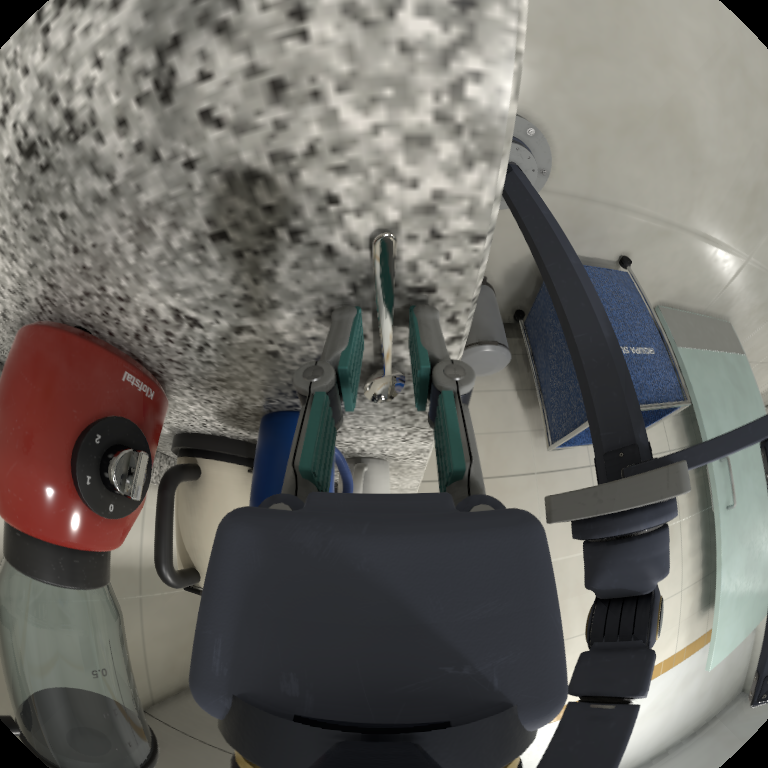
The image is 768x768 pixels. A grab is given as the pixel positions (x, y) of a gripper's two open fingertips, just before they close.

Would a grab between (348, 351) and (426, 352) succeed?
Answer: Yes

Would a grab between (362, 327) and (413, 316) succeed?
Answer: No

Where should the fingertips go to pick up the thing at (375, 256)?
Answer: [[364, 348], [412, 345]]

